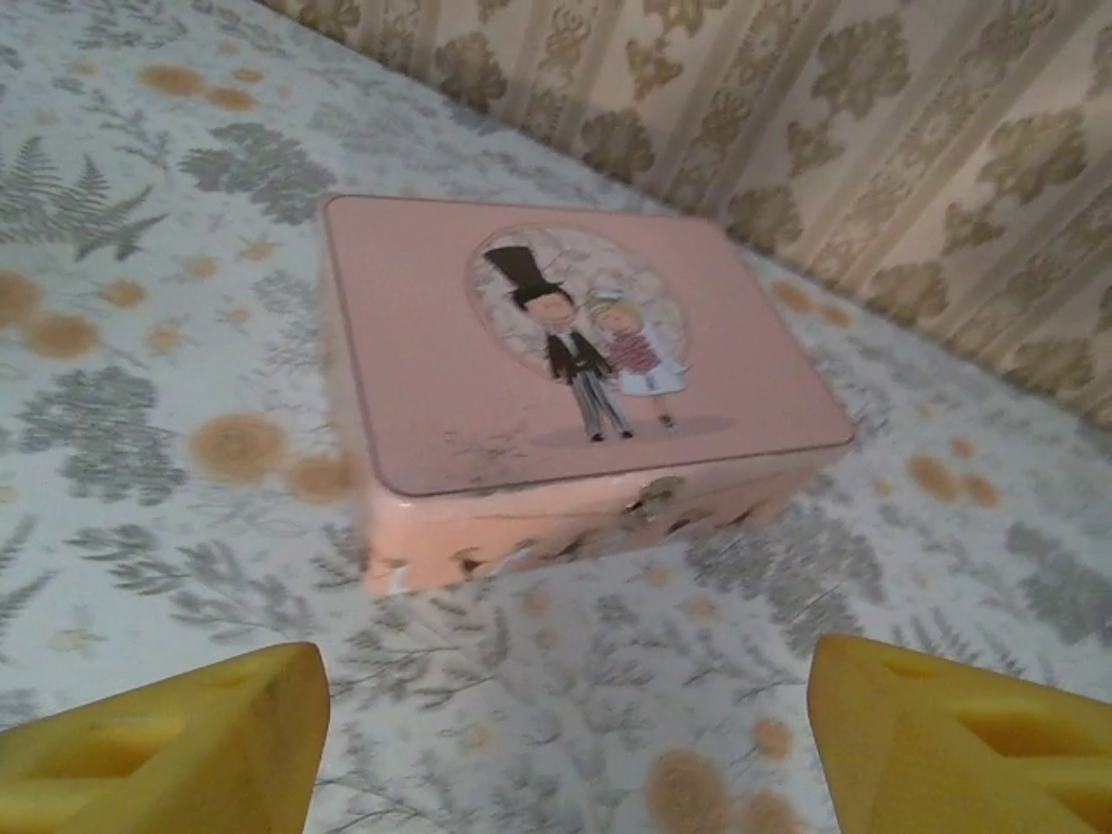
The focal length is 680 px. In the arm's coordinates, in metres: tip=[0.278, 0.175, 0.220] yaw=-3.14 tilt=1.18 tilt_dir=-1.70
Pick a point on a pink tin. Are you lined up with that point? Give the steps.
Pink tin: at (572, 374)
Where the gripper would land if lowered vertically: below the picture
Gap right in the picture: about 0.042 m
Gap up in the picture: about 0.182 m
Picture right, in the arm's axes = (cos(yaw), sin(yaw)) = (cos(-3.14), sin(-3.14)) = (-1.000, -0.002)
Picture up, in the arm's axes = (-sin(yaw), cos(yaw)) = (0.002, -1.000)
Move = gap right * picture right + gap up * picture up = 0.042 * (-1.000, -0.002) + 0.182 * (0.002, -1.000) = (-0.042, -0.182) m
Target = tip + move = (0.278, 0.175) + (-0.042, -0.182) = (0.236, -0.007) m
Length of the move = sqrt((-0.042)^2 + (-0.182)^2) = 0.187 m
Lined up (within 0.02 m)? 0.187 >= 0.02, so no
